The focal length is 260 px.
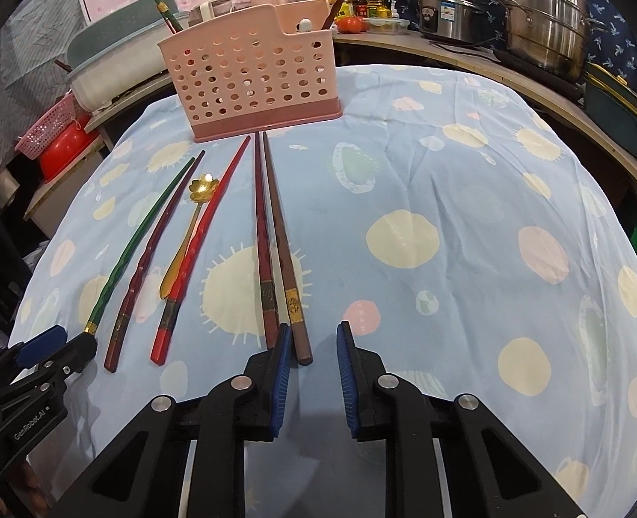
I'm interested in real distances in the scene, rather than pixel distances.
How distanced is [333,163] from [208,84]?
174mm

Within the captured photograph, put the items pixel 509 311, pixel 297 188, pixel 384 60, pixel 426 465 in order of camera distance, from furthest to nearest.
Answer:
pixel 384 60, pixel 297 188, pixel 509 311, pixel 426 465

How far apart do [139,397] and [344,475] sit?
11.7cm

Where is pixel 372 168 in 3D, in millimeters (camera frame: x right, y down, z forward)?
(44, -73, 202)

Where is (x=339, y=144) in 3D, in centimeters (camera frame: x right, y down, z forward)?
(2.0, -10.6, 23.0)

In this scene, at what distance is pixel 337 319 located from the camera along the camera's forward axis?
0.133 m

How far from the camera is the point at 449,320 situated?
123mm

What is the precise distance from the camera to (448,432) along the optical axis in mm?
57

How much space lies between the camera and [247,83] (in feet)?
0.762

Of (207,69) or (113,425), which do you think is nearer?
(113,425)

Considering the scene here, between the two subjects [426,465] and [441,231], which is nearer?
[426,465]

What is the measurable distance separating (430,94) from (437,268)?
0.285 meters

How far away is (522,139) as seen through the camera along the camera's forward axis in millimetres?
217

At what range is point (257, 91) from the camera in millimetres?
239

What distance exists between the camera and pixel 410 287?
13.8 cm

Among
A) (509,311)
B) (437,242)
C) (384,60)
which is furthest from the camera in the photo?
(384,60)

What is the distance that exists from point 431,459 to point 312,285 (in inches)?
4.39

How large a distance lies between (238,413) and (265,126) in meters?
0.287

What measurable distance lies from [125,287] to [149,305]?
0.036m

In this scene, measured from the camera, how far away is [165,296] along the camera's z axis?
147 millimetres

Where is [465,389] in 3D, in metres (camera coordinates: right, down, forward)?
(0.070, 0.061, 0.100)

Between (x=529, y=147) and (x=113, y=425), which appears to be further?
(x=529, y=147)

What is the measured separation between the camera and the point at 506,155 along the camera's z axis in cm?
19.9
